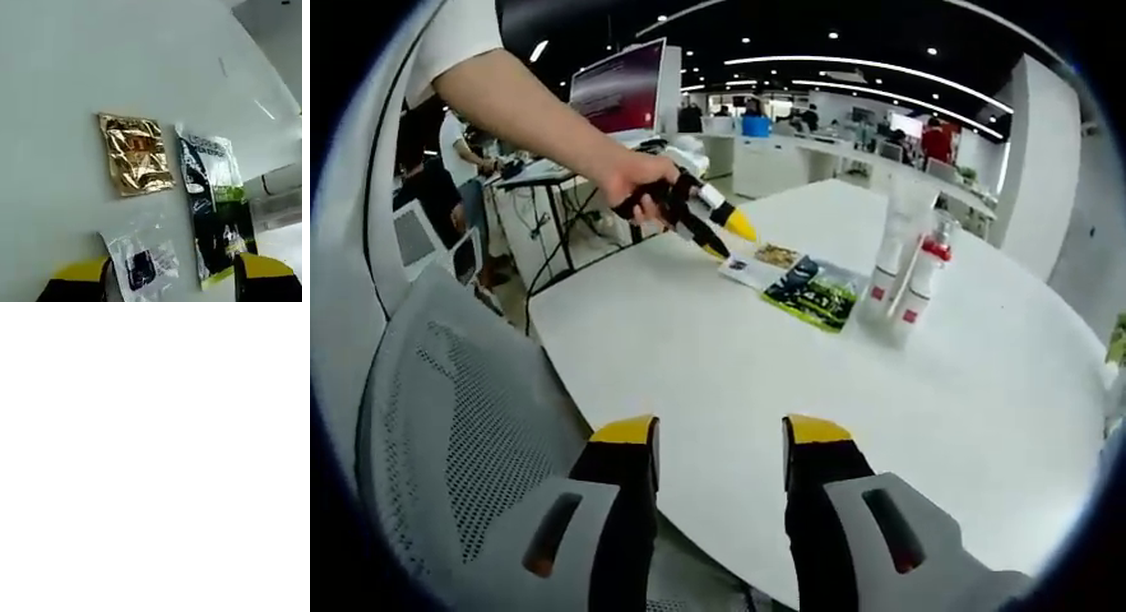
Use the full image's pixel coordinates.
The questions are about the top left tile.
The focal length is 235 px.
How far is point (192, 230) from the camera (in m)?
0.186
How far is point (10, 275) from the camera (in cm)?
7.8
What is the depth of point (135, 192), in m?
0.155
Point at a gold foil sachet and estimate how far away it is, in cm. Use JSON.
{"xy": [135, 154], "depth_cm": 17.0}
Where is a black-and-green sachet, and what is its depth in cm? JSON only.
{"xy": [217, 210], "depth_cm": 21.5}
